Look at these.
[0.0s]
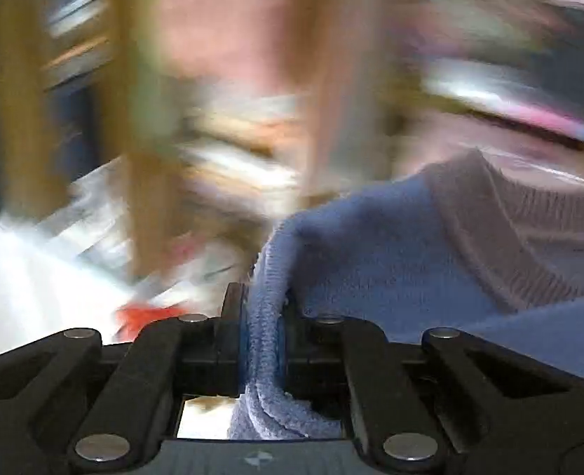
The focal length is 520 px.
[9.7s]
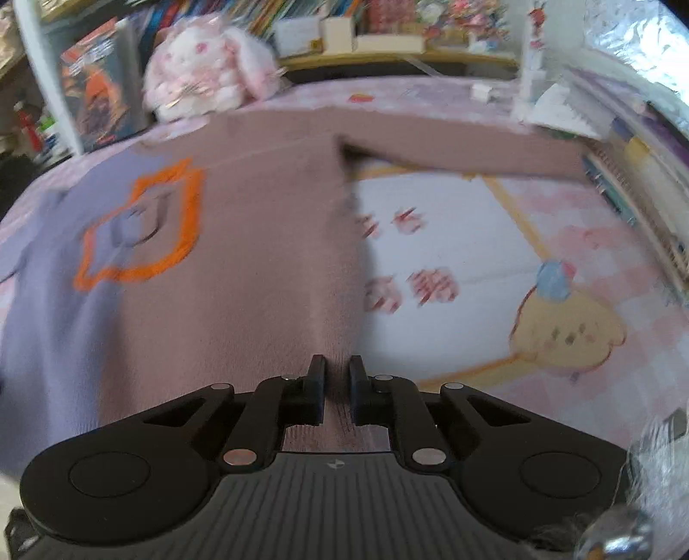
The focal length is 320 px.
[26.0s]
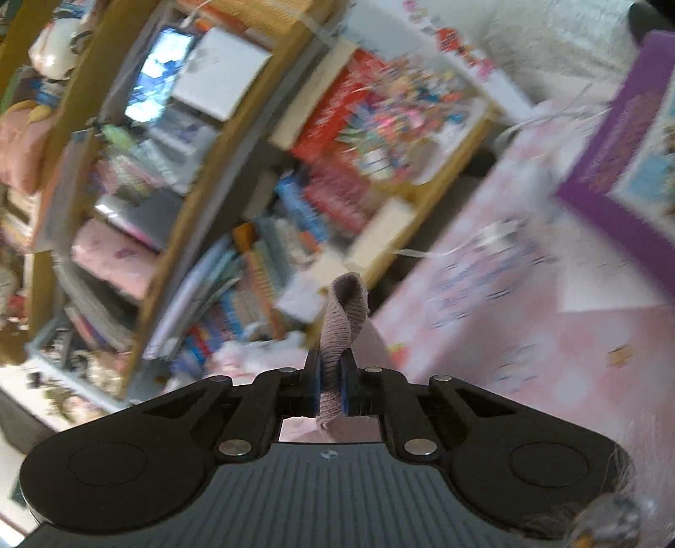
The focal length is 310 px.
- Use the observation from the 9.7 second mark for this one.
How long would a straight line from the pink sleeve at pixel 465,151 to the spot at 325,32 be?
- about 38.7 cm
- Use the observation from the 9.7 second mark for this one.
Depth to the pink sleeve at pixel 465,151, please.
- about 28.2 cm
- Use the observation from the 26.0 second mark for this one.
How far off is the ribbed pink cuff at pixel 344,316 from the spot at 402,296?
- about 30.5 cm
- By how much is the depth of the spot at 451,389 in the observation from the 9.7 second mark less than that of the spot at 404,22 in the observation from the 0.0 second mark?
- 34.5 cm
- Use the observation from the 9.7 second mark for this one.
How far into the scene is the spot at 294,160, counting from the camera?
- about 25.4 cm
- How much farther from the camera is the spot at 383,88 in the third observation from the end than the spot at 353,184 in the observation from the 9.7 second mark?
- 19.2 cm
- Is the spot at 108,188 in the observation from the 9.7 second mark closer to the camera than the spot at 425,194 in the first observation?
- no
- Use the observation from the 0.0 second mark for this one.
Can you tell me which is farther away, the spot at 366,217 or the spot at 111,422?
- the spot at 366,217
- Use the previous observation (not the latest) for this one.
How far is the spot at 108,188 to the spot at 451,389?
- about 42.9 cm
